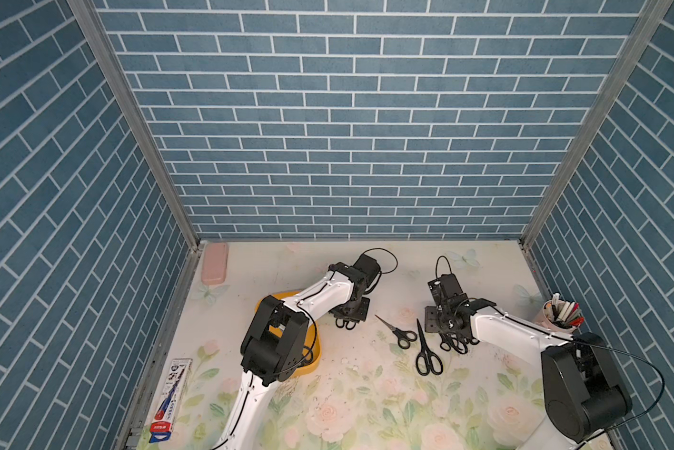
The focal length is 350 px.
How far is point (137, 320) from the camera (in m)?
0.94
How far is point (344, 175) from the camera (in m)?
1.07
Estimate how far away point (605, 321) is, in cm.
90.3
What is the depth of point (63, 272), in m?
0.70
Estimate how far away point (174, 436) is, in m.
0.83
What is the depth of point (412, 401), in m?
0.88
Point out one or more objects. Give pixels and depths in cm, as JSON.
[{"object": "pink pencil case", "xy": [214, 264], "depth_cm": 113.6}]
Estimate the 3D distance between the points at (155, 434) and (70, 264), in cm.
42.9
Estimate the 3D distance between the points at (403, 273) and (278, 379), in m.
0.66
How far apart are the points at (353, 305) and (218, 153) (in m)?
0.59
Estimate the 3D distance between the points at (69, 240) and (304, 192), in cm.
61.6
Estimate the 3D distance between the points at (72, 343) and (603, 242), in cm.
125.9
